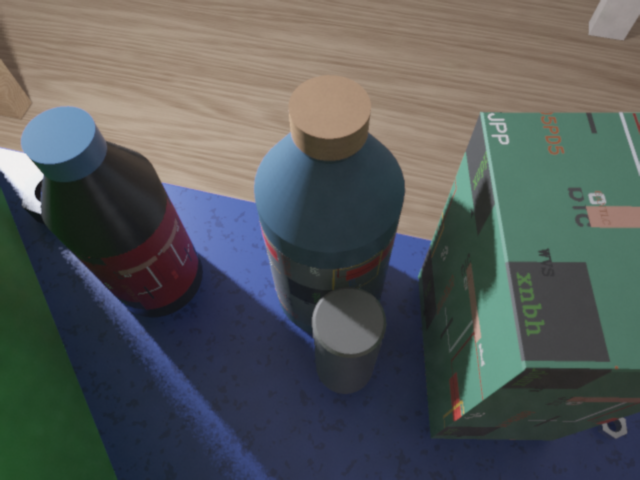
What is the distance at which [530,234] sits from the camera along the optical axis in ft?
0.57

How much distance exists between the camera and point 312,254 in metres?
0.22

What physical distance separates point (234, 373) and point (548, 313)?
203mm

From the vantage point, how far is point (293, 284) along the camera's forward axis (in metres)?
0.26

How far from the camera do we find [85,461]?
0.26 metres

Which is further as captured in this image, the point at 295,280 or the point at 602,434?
the point at 602,434

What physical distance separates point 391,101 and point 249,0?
1.666 feet

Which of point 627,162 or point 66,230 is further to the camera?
point 66,230

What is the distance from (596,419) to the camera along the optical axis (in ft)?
0.75

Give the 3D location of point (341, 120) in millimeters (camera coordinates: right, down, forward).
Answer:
(8, -43, 186)

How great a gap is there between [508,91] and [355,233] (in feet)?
3.80

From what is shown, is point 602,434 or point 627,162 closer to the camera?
point 627,162

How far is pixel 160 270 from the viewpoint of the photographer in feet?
0.93

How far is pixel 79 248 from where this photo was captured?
24.6 cm

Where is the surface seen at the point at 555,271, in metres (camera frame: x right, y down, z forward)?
(0.076, 0.010, 0.168)

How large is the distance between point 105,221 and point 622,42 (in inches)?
57.10

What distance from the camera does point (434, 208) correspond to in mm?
1086
